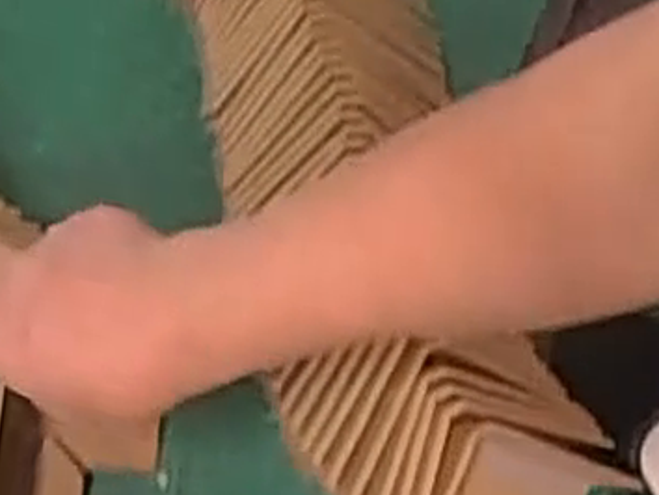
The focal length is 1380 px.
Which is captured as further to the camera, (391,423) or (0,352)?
(391,423)

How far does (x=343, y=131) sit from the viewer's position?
63.3 centimetres

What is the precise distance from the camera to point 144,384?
493 mm

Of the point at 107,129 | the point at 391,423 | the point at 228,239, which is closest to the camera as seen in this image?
the point at 228,239

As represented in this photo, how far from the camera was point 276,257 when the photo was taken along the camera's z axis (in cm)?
42.7

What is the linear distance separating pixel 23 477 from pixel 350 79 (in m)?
0.236

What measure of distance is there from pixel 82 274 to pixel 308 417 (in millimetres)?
129

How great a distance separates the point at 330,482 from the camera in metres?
0.580

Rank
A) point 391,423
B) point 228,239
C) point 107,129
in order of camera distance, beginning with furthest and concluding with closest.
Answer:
point 107,129 → point 391,423 → point 228,239

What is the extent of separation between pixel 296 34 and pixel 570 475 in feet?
0.794

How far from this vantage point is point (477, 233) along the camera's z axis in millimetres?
378

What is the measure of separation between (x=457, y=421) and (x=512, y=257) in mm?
207

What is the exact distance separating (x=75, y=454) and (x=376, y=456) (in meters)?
0.144

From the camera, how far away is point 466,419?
1.900ft

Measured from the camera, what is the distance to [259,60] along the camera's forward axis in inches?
25.48

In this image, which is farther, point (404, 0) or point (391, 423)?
point (404, 0)

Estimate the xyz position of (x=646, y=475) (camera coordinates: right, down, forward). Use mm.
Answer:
(136, 98, 596)

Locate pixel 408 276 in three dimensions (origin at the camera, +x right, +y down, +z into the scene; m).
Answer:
(0.023, 0.008, 0.398)

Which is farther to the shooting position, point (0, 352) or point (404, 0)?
point (404, 0)

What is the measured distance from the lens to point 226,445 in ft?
2.161

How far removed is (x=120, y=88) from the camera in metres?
0.754

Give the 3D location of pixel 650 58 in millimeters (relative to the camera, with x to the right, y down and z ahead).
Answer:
(82, -48, 350)

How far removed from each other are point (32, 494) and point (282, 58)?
0.230 m
